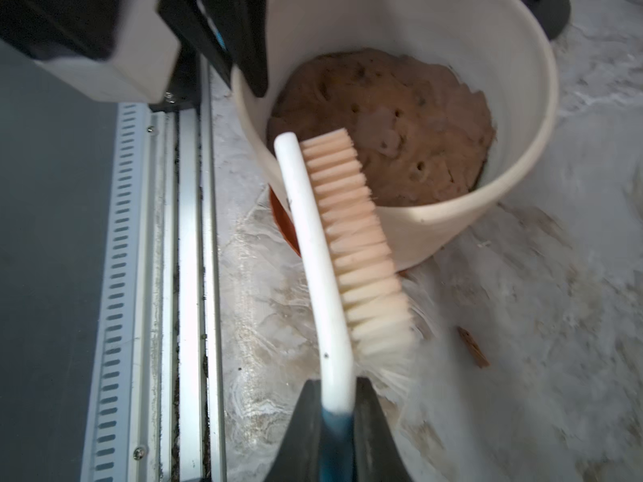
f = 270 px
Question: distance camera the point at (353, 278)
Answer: 3.4 inches

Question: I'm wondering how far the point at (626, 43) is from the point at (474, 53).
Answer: 14.9 inches

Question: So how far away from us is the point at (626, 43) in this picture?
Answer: 14.1 inches

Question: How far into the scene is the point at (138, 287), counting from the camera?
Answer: 12.7 inches

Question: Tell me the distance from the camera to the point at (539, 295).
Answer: 10.8 inches

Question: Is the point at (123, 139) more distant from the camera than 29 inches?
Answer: No

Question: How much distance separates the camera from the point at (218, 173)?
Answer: 14.1 inches

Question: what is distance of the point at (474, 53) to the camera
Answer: 8.0 inches

